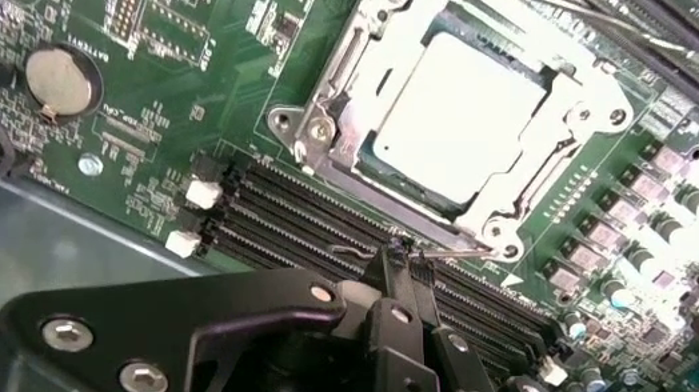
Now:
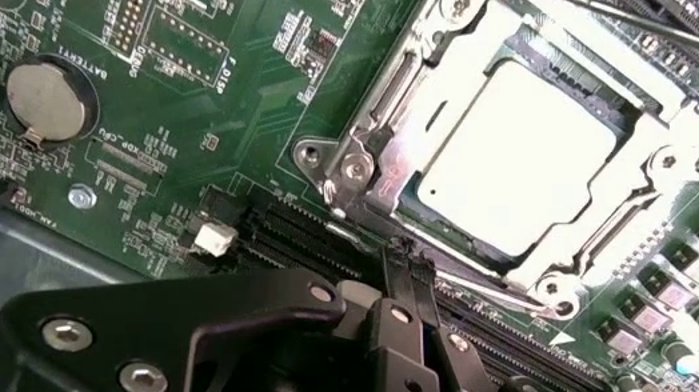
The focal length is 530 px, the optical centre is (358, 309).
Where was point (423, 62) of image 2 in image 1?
[370, 36]
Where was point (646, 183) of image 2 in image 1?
[569, 135]
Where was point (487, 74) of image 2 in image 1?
[424, 43]
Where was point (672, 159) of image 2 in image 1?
[588, 112]
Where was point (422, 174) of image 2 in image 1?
[376, 132]
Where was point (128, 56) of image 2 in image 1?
[126, 41]
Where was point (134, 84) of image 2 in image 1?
[131, 65]
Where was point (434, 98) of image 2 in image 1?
[381, 66]
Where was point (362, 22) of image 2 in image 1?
[318, 5]
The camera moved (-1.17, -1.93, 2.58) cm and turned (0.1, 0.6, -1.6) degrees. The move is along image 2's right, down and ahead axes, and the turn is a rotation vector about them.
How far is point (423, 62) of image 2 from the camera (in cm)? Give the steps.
Match in image 1: (370, 36)
Lens distortion: small
Without the rotation = (370, 36) rotated by (-0.1, -0.6, 1.6) degrees = (372, 38)
Parallax in x = 372 - 423 = -51 px
Pixels from centre = 372 - 358 = 14 px
Depth = (focal length * move right - pixels from centre * move ahead) / parallax = (530 * (-1.17) - 14 * 2.58) / (-51) = (-620.1 - 36.12) / (-51) = -656.22 / (-51) = 12.9 cm
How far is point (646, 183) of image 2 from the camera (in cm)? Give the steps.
Match in image 1: (569, 135)
Lens distortion: small
Without the rotation = (569, 135) rotated by (-0.1, -0.6, 1.6) degrees = (567, 143)
Parallax in x = 567 - 646 = -79 px
Pixels from centre = 567 - 358 = 209 px
Depth = (focal length * move right - pixels from centre * move ahead) / parallax = (530 * (-1.17) - 209 * 2.58) / (-79) = (-620.1 - 539.22) / (-79) = -1159.32 / (-79) = 14.7 cm
